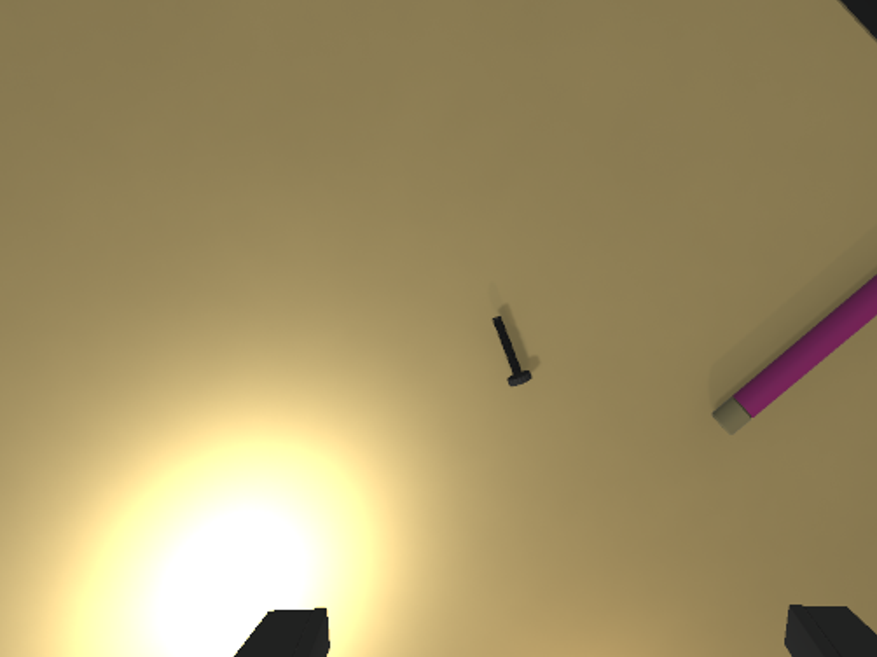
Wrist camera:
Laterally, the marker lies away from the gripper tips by 14.4 cm to the right.
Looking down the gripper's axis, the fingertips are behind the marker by 22.4 cm.
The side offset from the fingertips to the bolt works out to 0.3 cm to the left.
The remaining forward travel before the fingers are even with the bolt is 23.1 cm.
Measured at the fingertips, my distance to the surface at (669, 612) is 29.4 cm.
